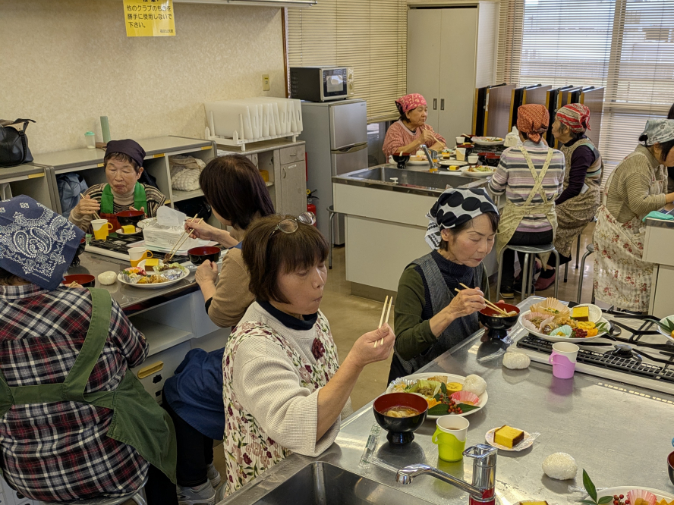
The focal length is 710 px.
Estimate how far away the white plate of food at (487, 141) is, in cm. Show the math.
Opposite edges: (471, 141), (503, 141)
Physical span: about 29.0 cm
Span in pixels = 503 - 471 = 32 px
Depth = focal length * physical span / span in pixels = 710 * 29.0 / 32 = 643.4 cm
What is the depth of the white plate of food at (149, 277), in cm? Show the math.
Opposite edges: (117, 279), (189, 273)
Physical span: about 30.9 cm
Span in pixels = sqrt((189 - 117)^2 + (279 - 273)^2) = 72 px
Depth = focal length * physical span / span in pixels = 710 * 30.9 / 72 = 304.7 cm
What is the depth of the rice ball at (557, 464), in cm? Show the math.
Opposite edges: (541, 466), (577, 466)
Physical span: about 8.4 cm
Span in pixels = 577 - 541 = 36 px
Depth = focal length * physical span / span in pixels = 710 * 8.4 / 36 = 165.7 cm
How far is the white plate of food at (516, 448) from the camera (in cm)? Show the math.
Opposite edges: (485, 433), (537, 437)
Physical span: about 13.3 cm
Span in pixels = sqrt((537 - 485)^2 + (437 - 433)^2) = 52 px
Depth = focal length * physical span / span in pixels = 710 * 13.3 / 52 = 181.6 cm
